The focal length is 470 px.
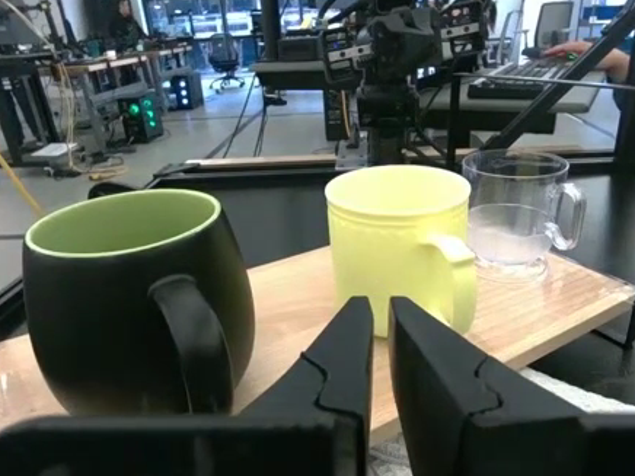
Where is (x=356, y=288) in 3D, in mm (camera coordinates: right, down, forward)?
(24, 32, 291)

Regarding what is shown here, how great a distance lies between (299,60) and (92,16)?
4.122 metres

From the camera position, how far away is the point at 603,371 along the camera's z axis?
0.312 metres

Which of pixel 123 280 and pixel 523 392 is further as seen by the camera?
pixel 123 280

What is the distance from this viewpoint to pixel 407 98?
0.674 metres

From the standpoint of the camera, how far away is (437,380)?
0.224ft

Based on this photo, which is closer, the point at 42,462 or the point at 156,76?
the point at 42,462

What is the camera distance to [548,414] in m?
0.055

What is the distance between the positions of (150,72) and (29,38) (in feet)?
3.817

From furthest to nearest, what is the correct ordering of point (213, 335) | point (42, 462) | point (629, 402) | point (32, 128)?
point (32, 128) > point (629, 402) > point (213, 335) > point (42, 462)

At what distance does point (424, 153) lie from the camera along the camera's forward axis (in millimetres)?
763

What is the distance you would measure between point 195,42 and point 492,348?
17.569 feet

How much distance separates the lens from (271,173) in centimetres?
77.4

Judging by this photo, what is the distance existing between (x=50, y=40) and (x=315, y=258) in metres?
4.525

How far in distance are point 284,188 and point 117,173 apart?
3375mm

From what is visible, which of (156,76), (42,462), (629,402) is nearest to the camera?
(42,462)

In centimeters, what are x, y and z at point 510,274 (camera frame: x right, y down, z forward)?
(14.9, 2.8, 35.8)

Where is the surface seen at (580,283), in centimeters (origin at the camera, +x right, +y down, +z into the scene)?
(19.5, 3.3, 34.0)

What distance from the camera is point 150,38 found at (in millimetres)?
4799

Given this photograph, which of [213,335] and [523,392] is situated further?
[213,335]

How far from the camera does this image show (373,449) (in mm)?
258

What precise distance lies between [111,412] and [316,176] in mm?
583

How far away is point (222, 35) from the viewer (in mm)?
4972
